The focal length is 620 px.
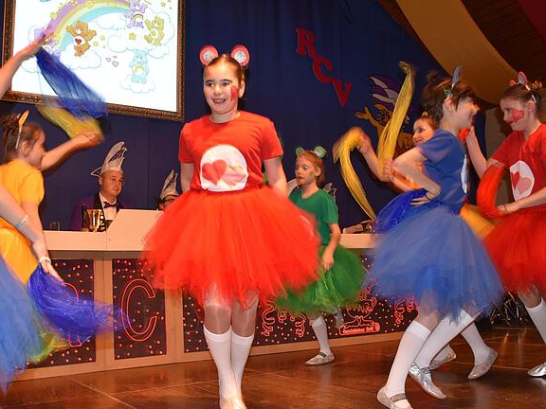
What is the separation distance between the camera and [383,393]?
2.56 m

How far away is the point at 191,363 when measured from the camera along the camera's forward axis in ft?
13.7

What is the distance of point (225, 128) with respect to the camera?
2648mm

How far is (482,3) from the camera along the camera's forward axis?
7237 millimetres

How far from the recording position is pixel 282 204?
256 cm

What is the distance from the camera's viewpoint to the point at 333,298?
391cm

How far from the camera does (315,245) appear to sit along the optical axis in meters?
2.56

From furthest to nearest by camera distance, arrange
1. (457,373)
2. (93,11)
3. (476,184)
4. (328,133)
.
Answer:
(476,184) → (328,133) → (93,11) → (457,373)

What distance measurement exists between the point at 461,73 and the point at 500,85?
0.47m

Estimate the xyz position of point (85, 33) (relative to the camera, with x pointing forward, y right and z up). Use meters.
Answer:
(5.26, -1.60, 1.46)

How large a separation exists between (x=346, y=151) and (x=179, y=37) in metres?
2.99

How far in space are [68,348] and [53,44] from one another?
2645 mm

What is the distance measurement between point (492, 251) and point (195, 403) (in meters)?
1.63

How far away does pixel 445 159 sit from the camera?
8.96 ft

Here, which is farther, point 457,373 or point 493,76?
point 493,76

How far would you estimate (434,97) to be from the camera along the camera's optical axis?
2.89m

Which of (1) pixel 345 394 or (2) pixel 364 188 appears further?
(2) pixel 364 188

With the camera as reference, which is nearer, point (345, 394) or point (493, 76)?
point (345, 394)

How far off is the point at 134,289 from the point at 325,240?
1.30 meters

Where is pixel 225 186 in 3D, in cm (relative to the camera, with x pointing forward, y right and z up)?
(256, -20, 8)

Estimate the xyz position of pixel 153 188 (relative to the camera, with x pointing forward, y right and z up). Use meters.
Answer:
(5.70, -1.10, 0.14)

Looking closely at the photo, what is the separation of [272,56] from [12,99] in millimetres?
2779

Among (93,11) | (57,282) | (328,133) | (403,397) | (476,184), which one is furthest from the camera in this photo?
(476,184)
